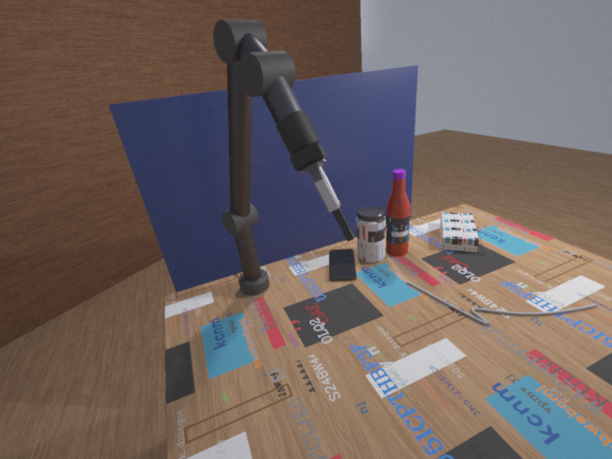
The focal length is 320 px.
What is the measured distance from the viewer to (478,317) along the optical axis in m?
0.631

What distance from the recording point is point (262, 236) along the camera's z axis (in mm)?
1183

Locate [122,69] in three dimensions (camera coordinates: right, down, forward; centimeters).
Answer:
(-132.1, -114.5, 227.1)

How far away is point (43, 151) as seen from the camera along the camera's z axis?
1.990 metres

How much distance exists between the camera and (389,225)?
0.834 m

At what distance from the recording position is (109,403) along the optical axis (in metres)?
1.555

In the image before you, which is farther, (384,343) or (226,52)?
(384,343)

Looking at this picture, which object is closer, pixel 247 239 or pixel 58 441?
pixel 247 239

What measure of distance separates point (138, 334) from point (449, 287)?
6.319 ft

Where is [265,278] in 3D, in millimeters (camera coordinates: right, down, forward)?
(-101, 119, 777)

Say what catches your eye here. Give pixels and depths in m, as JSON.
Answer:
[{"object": "jar", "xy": [371, 234], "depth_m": 0.802}, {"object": "bottle", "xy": [398, 217], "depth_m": 0.808}, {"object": "phone", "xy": [342, 265], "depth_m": 0.838}, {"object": "box", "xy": [458, 232], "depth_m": 0.868}]

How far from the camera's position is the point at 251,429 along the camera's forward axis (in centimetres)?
48.2

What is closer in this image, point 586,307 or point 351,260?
point 586,307

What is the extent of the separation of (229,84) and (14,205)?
216.7cm

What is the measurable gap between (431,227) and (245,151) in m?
0.655

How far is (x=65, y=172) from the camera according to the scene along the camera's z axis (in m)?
2.106

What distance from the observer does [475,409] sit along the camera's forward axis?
473 mm

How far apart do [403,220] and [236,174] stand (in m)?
0.439
